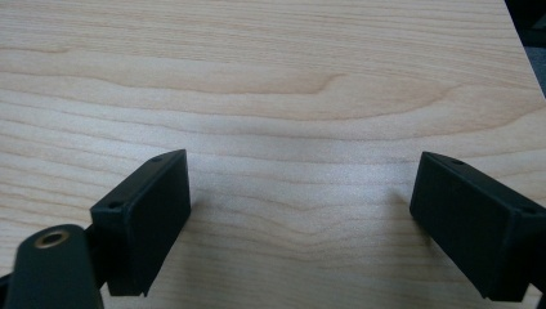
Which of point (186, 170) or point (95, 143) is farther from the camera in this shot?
point (95, 143)

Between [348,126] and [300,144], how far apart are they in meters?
0.025

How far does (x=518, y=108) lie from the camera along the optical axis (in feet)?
0.447

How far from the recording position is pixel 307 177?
0.123 meters

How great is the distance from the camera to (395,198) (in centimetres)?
11.9

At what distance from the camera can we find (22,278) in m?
0.048

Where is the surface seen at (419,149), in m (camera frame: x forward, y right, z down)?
(0.128, 0.067, -0.002)

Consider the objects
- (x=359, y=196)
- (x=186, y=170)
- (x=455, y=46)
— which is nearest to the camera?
(x=186, y=170)

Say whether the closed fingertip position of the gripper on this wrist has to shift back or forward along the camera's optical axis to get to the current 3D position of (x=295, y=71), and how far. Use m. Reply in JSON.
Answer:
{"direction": "forward", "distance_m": 0.031}

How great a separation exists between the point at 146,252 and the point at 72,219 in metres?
0.071

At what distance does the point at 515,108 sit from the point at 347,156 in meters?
0.089

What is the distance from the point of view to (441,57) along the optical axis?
148mm

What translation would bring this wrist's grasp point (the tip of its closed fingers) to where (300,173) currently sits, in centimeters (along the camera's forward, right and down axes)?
(1.1, 0.4, 0.2)

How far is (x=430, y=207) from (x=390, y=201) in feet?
0.102

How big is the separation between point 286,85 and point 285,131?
0.026 m

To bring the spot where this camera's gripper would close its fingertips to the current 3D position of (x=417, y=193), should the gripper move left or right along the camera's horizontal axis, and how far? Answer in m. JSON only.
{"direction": "right", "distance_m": 0.040}

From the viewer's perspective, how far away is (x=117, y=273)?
0.064 meters

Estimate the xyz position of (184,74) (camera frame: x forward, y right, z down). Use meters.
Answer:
(0.142, -0.045, -0.041)

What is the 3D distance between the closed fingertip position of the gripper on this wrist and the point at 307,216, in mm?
21

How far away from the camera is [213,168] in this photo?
124 mm

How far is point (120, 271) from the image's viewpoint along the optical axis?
64 mm

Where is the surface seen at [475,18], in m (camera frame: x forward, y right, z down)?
(0.161, 0.118, -0.078)

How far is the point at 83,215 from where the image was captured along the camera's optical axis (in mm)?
116

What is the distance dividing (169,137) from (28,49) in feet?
0.316

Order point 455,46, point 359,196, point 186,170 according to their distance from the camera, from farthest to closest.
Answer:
point 455,46 → point 359,196 → point 186,170

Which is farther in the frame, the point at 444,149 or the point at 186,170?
the point at 444,149
